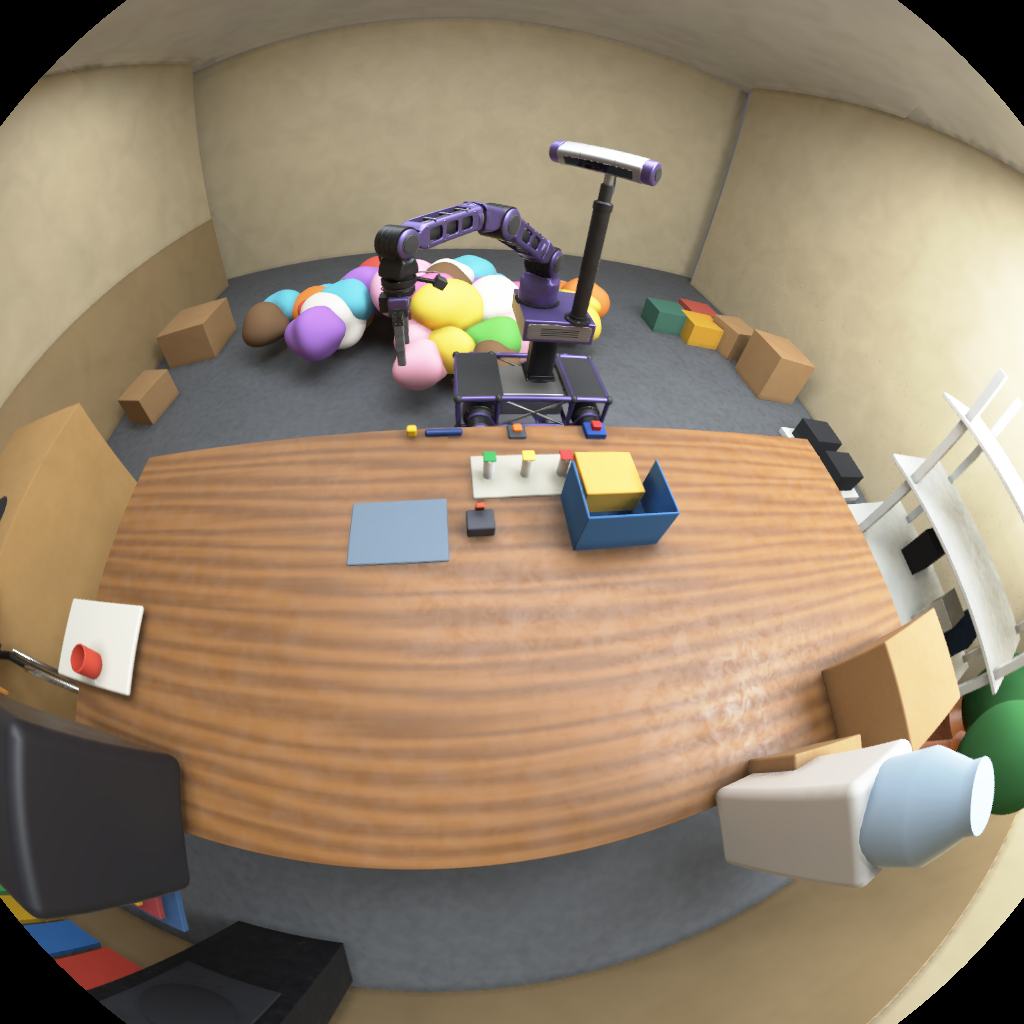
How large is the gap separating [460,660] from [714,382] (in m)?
2.99

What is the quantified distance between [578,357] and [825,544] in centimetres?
123.9

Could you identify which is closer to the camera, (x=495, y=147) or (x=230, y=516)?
(x=230, y=516)

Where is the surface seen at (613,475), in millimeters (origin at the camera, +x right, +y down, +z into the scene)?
(231, -83, 857)

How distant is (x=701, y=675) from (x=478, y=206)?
3.596ft

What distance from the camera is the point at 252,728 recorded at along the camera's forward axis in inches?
20.94

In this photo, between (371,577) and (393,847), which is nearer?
(393,847)

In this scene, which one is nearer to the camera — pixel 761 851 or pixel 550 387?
pixel 761 851

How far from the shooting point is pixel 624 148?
9.534 ft

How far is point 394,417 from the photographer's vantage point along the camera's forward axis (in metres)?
2.08

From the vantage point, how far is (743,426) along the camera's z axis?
7.963 ft

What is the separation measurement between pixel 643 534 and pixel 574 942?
150.4 centimetres

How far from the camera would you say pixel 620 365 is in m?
2.63

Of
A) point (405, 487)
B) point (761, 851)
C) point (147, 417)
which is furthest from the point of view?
point (147, 417)

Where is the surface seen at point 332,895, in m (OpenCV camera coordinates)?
(-0.637, 1.360, 0.772)

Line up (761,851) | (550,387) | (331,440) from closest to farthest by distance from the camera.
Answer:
(761,851) < (331,440) < (550,387)

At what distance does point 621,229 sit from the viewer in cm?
383.9

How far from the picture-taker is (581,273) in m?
1.00

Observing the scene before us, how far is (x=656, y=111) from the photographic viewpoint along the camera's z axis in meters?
2.45

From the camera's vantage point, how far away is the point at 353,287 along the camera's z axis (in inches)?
79.12

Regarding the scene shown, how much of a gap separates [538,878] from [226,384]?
3347 millimetres

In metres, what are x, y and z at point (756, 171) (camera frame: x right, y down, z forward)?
(2.661, -3.706, 2.410)

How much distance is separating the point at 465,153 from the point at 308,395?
3.35m
